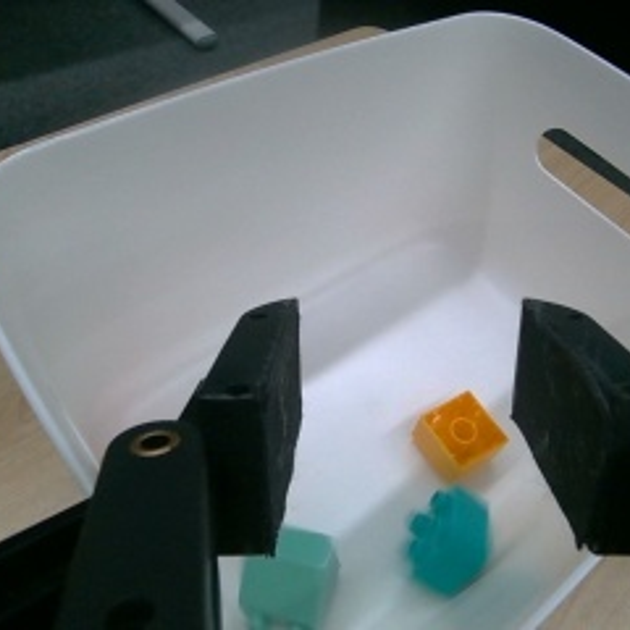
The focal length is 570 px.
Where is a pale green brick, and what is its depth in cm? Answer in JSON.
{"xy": [287, 576], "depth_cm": 21.8}
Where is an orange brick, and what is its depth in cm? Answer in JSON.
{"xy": [463, 431], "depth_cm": 27.5}
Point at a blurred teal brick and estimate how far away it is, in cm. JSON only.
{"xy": [447, 539], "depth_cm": 24.0}
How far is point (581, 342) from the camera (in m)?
0.09
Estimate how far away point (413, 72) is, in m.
0.26
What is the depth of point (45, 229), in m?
0.18
